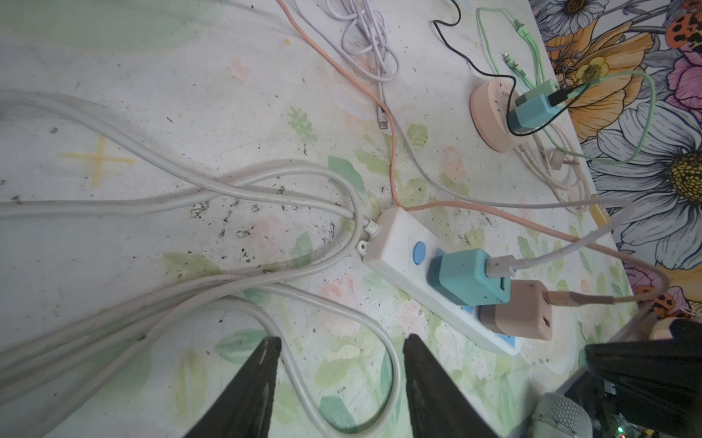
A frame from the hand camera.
<question>So how far away from us is pixel [142, 335] in this picture? Use meters.</question>
<answer>0.141</answer>
<question>Distance from camera to the strip @ [395, 234]: does it exceed 0.5 m? Reply YES or NO.</question>
<answer>NO</answer>
<question>Looking at this photo, what's the depth of the teal plug @ [467, 276]? Use meters.</question>
<answer>0.178</answer>
